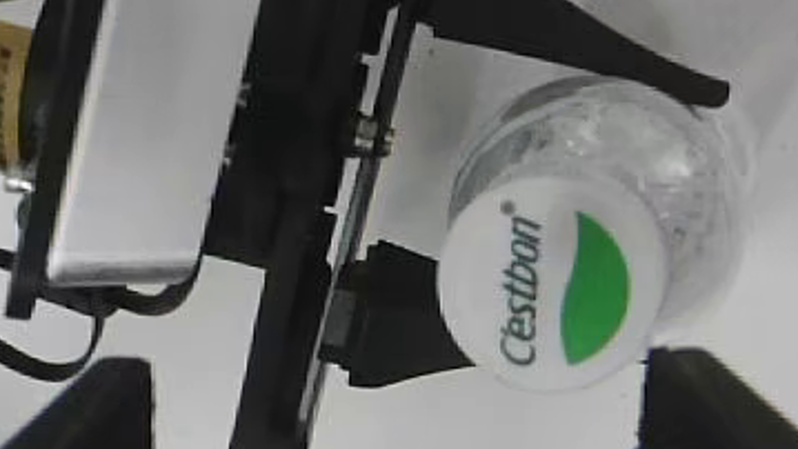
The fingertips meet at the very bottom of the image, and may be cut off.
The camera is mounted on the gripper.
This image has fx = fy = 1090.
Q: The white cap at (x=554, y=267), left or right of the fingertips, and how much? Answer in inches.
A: right: 0.8
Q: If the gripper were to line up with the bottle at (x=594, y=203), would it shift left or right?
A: right
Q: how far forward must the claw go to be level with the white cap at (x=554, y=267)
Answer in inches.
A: 1.1
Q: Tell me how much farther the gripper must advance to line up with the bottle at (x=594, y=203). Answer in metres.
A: 0.031
